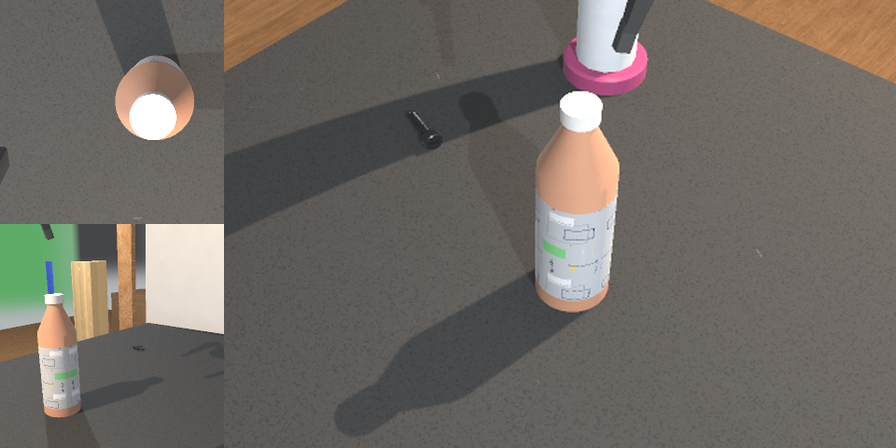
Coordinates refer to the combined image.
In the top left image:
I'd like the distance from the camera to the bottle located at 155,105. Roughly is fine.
Maybe 233 mm.
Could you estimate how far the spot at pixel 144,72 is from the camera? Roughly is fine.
Estimated at 278 mm.
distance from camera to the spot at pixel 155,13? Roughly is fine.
Its depth is about 414 mm.
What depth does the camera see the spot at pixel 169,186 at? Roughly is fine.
It's about 451 mm away.
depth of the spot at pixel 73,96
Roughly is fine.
Its depth is about 445 mm.
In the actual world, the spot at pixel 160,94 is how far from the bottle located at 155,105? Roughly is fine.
The distance is about 8 mm.
